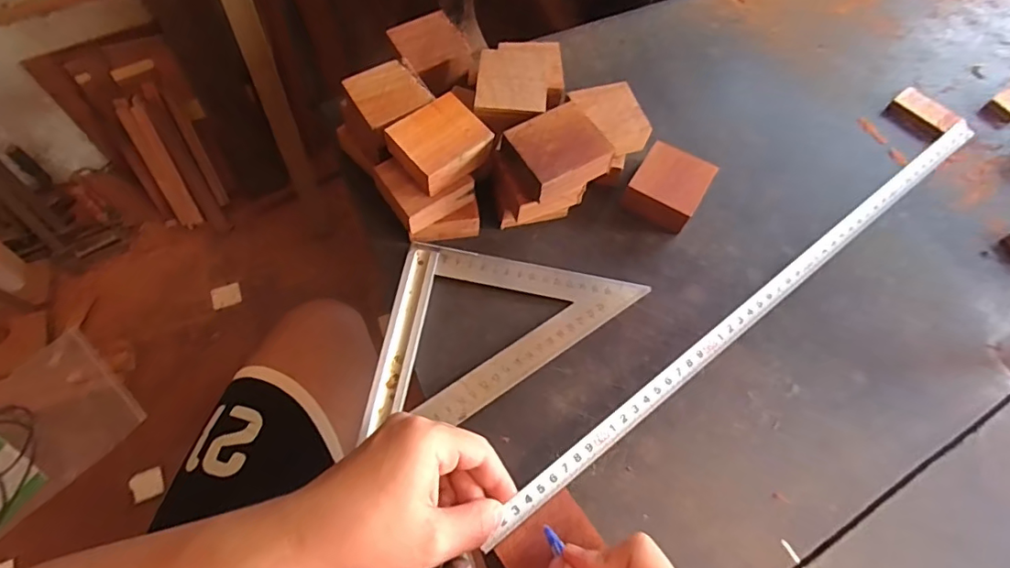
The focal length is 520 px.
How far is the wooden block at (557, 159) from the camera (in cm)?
39.0
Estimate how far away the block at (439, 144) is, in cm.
39.6
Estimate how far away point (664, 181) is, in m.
0.424
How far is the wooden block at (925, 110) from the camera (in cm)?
49.0
